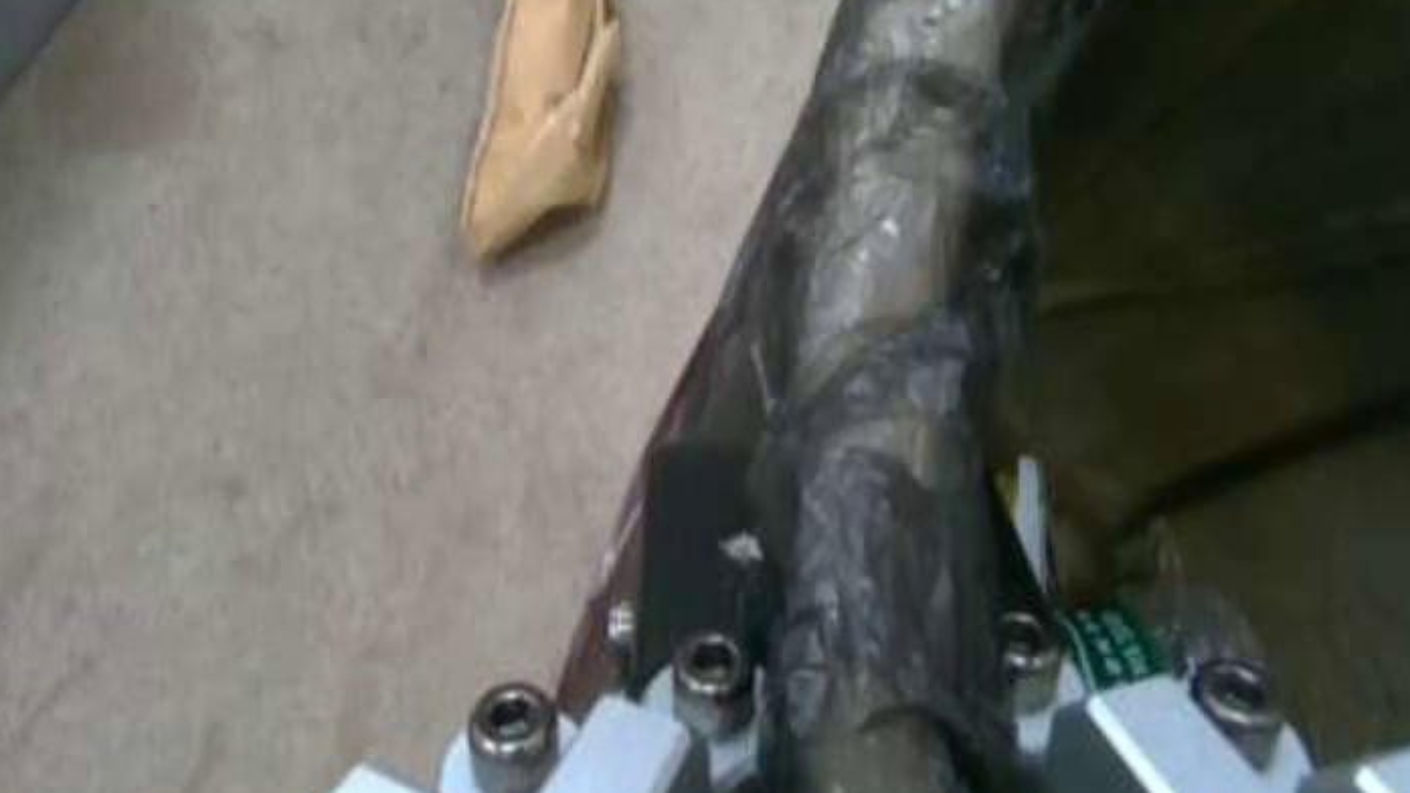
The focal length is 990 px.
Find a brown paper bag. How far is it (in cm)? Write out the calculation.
Location: (559, 43)
Opposite edges: (491, 83), (610, 107)
Span in the image = √((610 − 491)² + (107 − 83)²) = 121 px
Real span ≈ 7.6 cm
Depth = focal length × real span / span in the image = 990 × 7.6 / 121 = 62.2 cm
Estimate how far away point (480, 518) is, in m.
0.51
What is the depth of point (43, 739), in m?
0.47
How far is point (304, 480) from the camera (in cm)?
52.0
